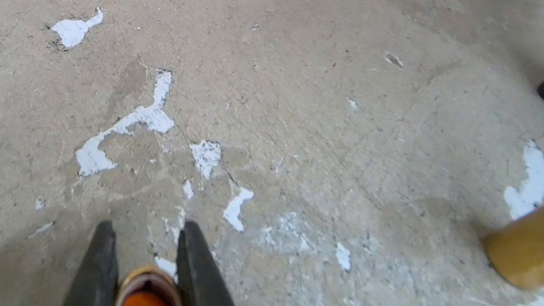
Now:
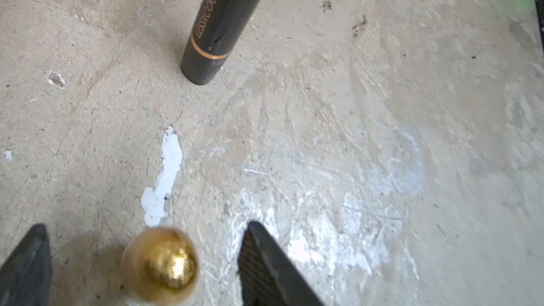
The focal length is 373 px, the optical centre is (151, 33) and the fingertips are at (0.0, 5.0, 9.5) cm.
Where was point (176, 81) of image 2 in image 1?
[534, 102]
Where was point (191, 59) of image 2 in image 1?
out of view
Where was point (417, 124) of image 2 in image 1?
out of view
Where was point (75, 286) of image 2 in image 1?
[434, 240]
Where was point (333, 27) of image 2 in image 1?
out of view
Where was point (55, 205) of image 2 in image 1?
[404, 161]
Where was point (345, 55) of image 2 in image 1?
out of view
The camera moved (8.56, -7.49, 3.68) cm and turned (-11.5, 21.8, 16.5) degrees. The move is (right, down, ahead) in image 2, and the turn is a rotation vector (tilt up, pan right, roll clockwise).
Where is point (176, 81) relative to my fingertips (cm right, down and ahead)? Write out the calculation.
Match in image 1: (534, 102)
Lens distortion: small
Corrected for the turn = (534, 102) rotated by (11.5, -21.8, -16.5) degrees = (313, -49)
Parallax in x = 313 − 176 = 137 px
Pixels from centre = 313 − 151 = 162 px
Depth = (focal length × move right − pixels from centre × move ahead) ÷ parallax = (373 × 8.56 − 162 × 3.68) ÷ 137 = (3192.88 − 596.16) ÷ 137 = 2596.72 ÷ 137 = 19.0 cm
Right of the camera = (x − centre x) × depth ÷ focal length = (176 − 151) × 19.0 ÷ 373 = 1.3 cm
Down from the camera = (y − centre y) × depth ÷ focal length = (81 − 33) × 19.0 ÷ 373 = 2.4 cm
Offset = (right, down, depth) − fingertips = (1.3, 2.4, 19.0) − (0.0, 5.0, 9.5) = (1.3, -2.6, 9.5) cm
Is that point where the fingertips would close? no
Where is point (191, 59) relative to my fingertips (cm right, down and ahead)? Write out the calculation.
Match in image 1: out of view, so can't triangulate
Estimated depth ≈ 17.6 cm
Right of the camera = (x − centre x) × depth ÷ focal length = (191 − 151) × 17.6 ÷ 373 = 1.9 cm
Down from the camera = (y − centre y) × depth ÷ focal length = (59 − 33) × 17.6 ÷ 373 = 1.2 cm
Offset = (right, down, depth) − fingertips = (1.9, 1.2, 17.6) − (0.0, 5.0, 9.5) = (1.9, -3.8, 8.1) cm
Is that point where the fingertips would close? no
